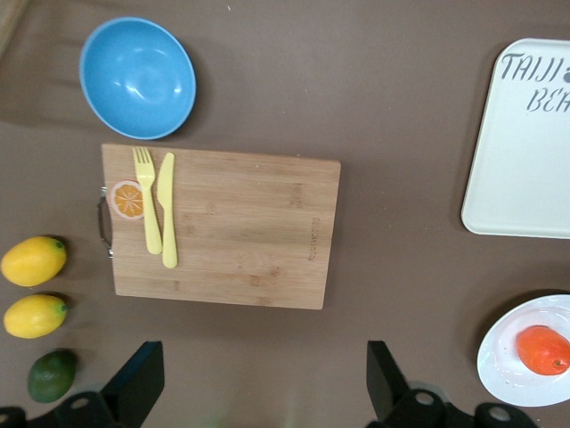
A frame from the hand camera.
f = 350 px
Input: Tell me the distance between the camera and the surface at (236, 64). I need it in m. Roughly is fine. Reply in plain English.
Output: It's 0.45 metres away.
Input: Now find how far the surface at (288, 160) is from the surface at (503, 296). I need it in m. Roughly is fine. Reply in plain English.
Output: 0.42 metres or so.
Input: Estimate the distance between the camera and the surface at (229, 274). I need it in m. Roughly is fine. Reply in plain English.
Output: Depth: 0.53 metres.
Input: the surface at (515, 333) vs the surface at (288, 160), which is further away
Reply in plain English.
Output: It would be the surface at (515, 333).
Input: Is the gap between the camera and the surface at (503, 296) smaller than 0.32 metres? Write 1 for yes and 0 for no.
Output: 0
